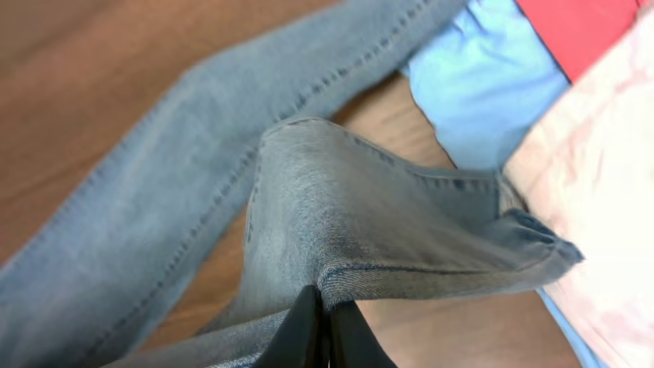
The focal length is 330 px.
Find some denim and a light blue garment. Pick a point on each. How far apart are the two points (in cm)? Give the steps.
Denim: pixel (96, 279), depth ≈ 38.5 cm
Light blue garment: pixel (488, 81), depth ≈ 29.4 cm
Offset in the image plane ≈ 46.2 cm
Depth offset = 38.5 - 29.4 = 9.1 cm
Total distance = sqrt(offset in the image plane^2 + depth offset^2) = sqrt(46.2^2 + 9.1^2) = 47.1 cm
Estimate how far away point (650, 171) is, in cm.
25.9
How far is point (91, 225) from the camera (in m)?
0.392
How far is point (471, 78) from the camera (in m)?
0.297
